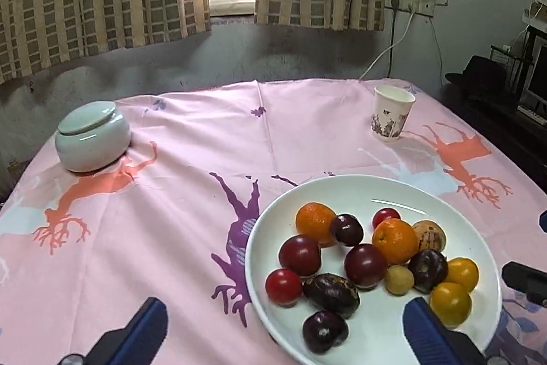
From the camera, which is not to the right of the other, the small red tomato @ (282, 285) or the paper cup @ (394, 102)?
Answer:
The small red tomato
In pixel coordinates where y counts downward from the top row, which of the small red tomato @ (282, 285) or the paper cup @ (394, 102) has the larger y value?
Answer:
The small red tomato
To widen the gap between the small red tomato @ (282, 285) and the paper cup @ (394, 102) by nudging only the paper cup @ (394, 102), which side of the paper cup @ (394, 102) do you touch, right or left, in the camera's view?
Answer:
Left
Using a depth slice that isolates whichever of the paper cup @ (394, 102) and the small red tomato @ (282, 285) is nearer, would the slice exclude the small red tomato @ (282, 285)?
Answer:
No
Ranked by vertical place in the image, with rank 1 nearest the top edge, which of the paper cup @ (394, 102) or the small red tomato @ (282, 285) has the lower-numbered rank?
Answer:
The paper cup
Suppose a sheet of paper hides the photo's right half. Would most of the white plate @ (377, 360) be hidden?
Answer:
Yes
